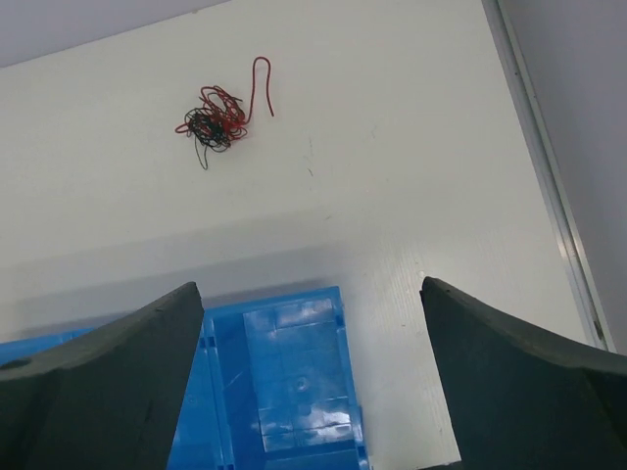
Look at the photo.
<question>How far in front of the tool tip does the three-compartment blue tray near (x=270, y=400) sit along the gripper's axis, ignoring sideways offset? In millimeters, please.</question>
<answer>Still 75 mm.</answer>
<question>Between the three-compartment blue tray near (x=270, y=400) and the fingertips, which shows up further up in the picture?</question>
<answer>The fingertips are further up in the picture.</answer>
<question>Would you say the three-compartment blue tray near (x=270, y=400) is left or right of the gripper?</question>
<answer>Left!</answer>
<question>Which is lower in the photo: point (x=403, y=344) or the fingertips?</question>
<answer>In the photo, point (x=403, y=344) appears lower than the fingertips.</answer>
